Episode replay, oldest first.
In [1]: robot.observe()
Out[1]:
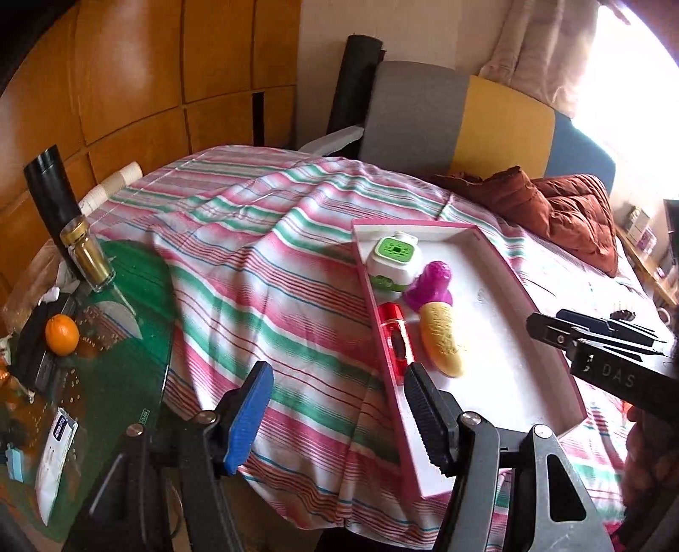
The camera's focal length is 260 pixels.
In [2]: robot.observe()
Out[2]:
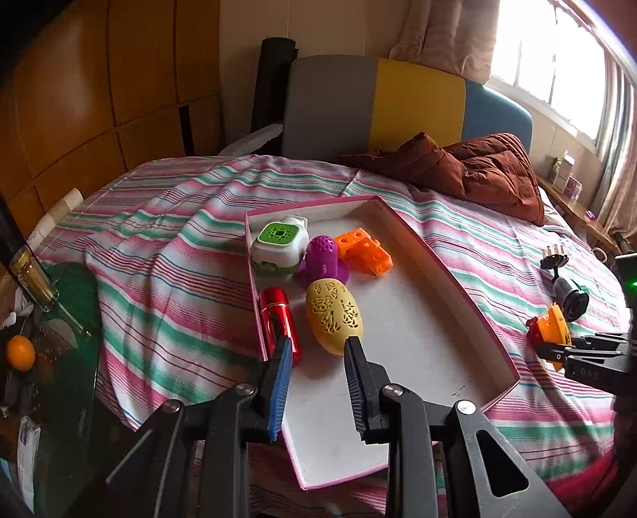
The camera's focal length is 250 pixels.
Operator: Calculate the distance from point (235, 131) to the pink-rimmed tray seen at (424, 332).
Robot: 57.4 inches
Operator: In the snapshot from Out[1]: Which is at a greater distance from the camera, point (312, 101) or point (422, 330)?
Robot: point (312, 101)
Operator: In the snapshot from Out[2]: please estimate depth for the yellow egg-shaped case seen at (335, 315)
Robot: 7.3 inches
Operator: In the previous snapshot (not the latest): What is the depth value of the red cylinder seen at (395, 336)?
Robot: 8.0 inches
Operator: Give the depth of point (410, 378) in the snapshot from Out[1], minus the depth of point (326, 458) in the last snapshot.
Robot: -1.2 inches
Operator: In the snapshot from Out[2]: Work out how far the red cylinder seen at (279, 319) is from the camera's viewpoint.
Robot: 7.5 inches
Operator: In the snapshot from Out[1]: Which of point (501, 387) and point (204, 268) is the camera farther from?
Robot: point (204, 268)
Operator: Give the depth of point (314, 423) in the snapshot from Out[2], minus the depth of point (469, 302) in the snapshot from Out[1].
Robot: -4.3 inches
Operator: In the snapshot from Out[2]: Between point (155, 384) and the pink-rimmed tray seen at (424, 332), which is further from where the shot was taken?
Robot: the pink-rimmed tray seen at (424, 332)
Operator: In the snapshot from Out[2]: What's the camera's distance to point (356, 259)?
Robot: 10.6 inches
